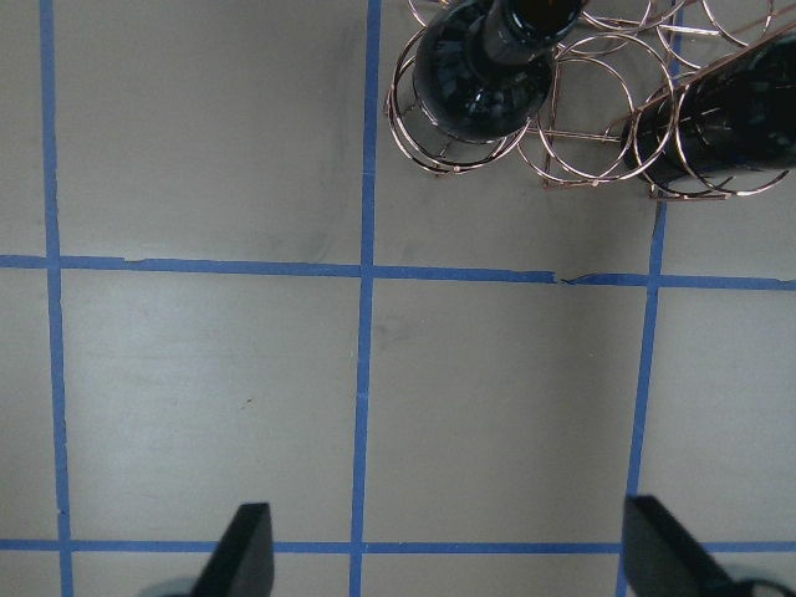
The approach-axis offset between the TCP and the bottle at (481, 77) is thirteen centimetres.
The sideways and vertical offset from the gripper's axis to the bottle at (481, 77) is three centimetres to the right and fifteen centimetres up.
